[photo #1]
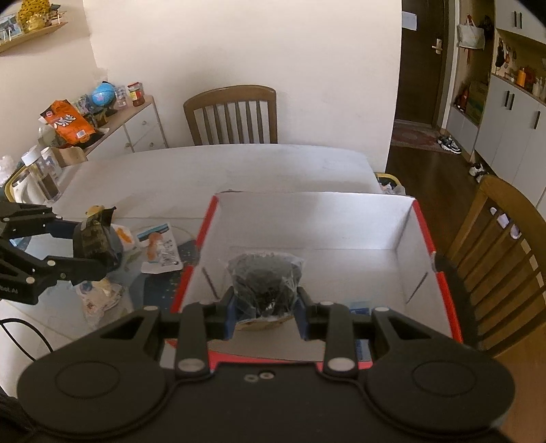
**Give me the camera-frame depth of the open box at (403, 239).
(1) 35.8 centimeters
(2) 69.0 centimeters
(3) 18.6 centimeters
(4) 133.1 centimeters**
1

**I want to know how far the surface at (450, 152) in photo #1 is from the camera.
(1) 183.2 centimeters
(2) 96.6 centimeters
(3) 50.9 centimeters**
1

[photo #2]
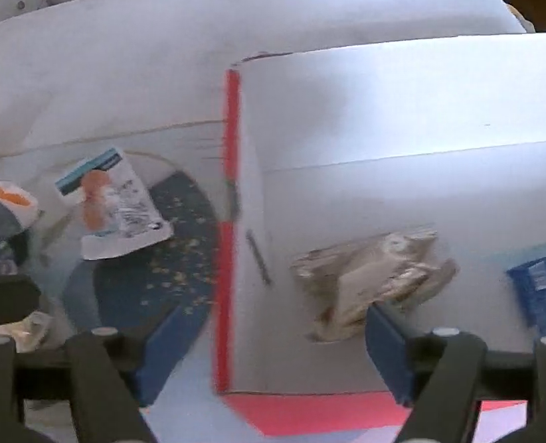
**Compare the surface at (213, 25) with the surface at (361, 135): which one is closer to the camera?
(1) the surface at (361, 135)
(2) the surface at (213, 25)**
1

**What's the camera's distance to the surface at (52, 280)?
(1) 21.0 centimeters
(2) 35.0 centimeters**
2

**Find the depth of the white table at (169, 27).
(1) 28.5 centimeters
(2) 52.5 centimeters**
2

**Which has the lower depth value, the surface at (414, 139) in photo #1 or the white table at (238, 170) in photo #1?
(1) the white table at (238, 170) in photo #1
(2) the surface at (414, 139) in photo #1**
1

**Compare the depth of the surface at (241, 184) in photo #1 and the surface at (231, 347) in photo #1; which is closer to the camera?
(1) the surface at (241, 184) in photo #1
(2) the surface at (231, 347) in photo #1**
2

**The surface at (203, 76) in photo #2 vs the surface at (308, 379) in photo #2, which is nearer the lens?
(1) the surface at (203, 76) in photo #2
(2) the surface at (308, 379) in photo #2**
2

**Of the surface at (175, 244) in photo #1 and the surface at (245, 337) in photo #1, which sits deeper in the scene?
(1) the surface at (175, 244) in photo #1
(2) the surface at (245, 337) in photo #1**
1

